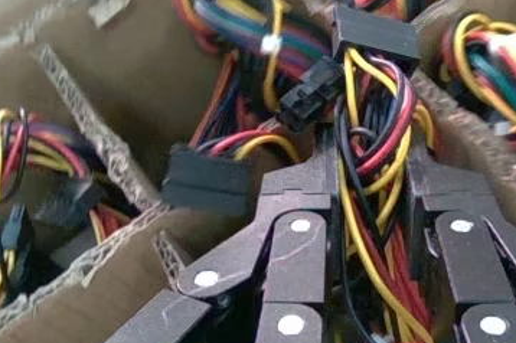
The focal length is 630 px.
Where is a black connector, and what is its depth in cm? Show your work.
Location: (208, 183)
Endpoints: (203, 209), (217, 158)
Size in the image = sqrt((217 - 203)^2 + (209 - 158)^2) = 53 px
Actual size ≈ 1.5 cm
Distance = focal length * actual size / size in the image = 630 * 1.5 / 53 = 17.8 cm
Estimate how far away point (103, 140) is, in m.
0.20
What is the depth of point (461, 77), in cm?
18.4
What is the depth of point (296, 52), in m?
0.20
